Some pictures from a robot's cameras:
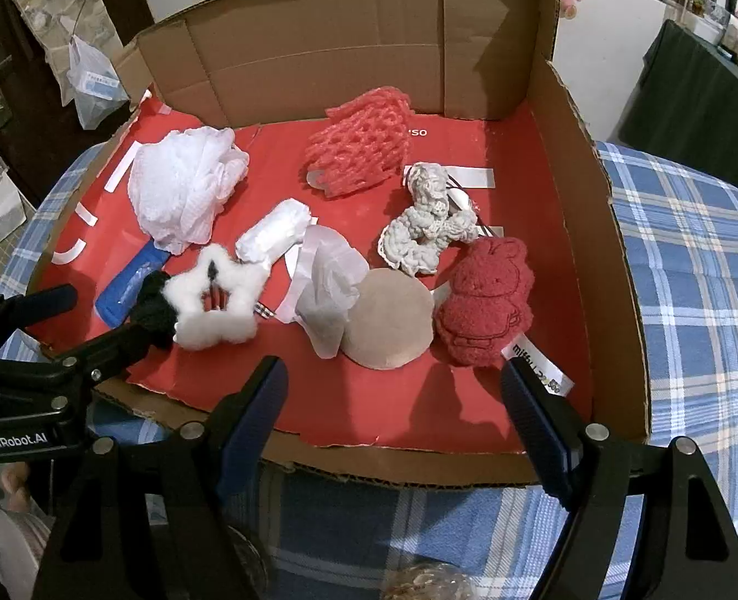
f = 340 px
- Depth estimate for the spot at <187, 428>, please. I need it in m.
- 0.075 meters
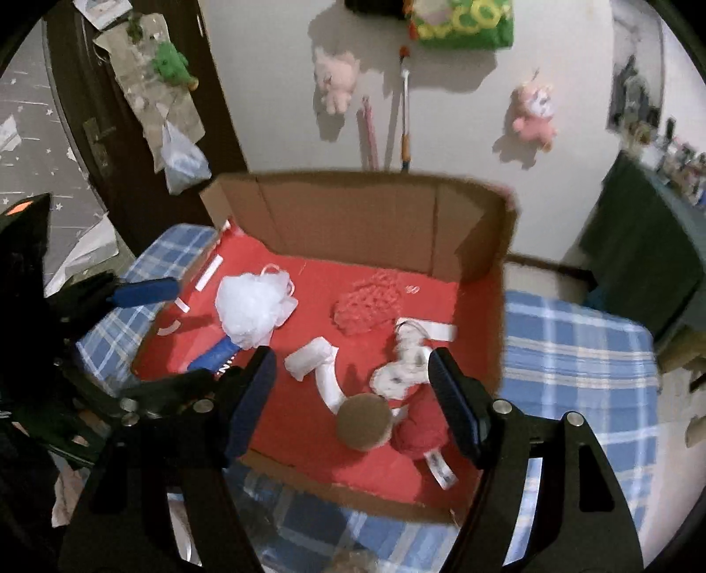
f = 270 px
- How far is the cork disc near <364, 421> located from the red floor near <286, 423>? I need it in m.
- 0.078 meters
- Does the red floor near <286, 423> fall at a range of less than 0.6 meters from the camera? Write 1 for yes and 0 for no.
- 1
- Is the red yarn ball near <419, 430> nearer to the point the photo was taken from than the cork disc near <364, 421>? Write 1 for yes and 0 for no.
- 1
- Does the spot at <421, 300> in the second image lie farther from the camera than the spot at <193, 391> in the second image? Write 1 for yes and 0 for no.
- 1
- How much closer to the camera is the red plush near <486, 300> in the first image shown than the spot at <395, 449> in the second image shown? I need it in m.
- 0.064 meters
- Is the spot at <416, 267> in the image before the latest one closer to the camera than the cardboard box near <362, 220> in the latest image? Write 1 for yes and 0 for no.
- 1
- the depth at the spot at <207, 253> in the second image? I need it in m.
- 0.331 meters
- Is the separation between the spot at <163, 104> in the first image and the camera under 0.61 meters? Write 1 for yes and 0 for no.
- 1
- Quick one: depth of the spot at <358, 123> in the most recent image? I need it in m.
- 1.033 meters
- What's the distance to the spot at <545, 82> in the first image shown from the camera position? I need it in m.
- 0.169 meters
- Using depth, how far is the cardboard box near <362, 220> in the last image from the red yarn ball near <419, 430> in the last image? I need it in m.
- 0.224 meters
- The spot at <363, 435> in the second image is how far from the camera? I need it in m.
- 0.214 meters
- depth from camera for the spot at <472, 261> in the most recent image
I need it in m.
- 0.286 meters
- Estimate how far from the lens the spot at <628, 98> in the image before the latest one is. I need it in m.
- 0.778 meters
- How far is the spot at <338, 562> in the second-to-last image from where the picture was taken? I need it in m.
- 0.128 meters
